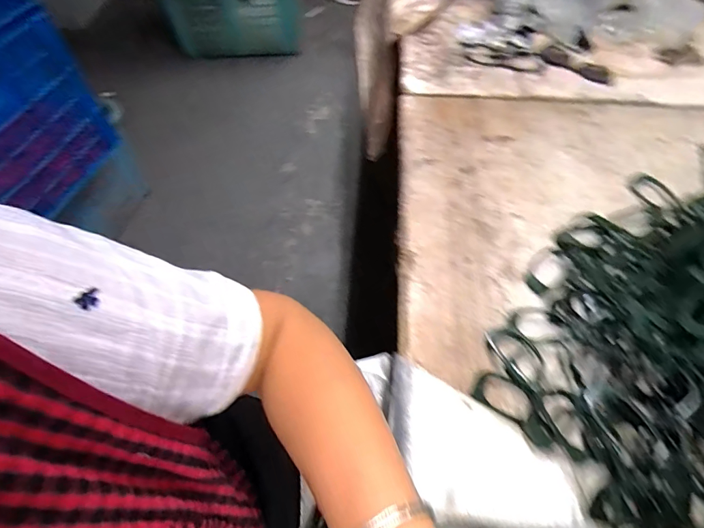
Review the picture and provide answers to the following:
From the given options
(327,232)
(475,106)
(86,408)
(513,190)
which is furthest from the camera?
(327,232)

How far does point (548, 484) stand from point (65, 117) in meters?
1.24

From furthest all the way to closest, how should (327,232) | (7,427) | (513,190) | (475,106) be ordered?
(327,232), (475,106), (513,190), (7,427)

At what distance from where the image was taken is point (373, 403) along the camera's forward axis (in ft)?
0.95

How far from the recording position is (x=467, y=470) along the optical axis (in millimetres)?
382

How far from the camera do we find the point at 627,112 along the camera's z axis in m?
0.69

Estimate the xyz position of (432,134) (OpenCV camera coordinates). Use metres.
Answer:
(0.133, -0.214, 0.663)

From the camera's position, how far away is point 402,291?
50.3 cm

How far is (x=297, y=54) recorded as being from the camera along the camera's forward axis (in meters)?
2.20

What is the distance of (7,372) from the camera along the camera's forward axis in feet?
0.50

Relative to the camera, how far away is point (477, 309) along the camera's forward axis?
0.49 metres

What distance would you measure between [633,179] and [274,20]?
1866 millimetres

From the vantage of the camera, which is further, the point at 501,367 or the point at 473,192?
the point at 473,192

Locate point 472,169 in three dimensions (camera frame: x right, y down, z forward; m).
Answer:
(0.183, -0.143, 0.611)

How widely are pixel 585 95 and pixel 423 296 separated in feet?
1.65

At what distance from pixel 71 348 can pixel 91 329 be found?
0.01 meters

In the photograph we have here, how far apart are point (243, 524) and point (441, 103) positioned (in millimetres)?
671

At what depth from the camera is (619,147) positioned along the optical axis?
652 millimetres

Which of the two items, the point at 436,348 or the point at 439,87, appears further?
the point at 439,87

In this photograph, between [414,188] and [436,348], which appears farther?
[414,188]

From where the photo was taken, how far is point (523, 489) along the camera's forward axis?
0.37m

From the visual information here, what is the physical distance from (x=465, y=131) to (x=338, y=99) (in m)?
1.55

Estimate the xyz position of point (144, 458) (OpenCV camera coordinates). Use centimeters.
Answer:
(-11.3, 10.6, 21.9)
